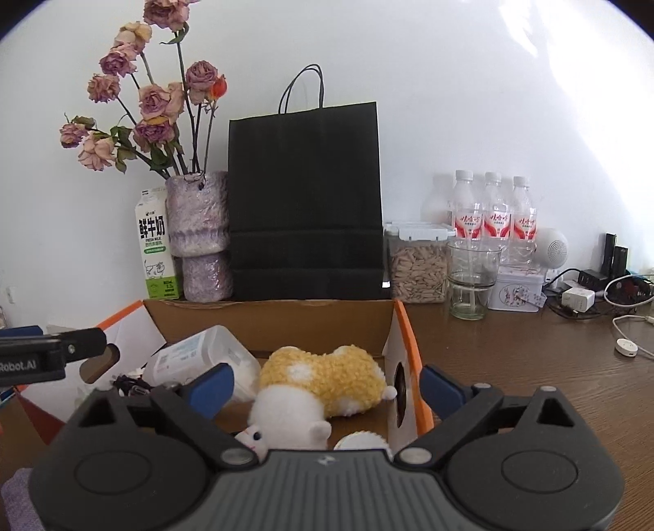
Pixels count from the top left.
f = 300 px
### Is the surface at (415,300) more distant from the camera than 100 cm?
no

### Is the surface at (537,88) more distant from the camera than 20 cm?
yes

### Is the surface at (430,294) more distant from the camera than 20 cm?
yes

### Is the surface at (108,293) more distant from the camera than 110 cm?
no

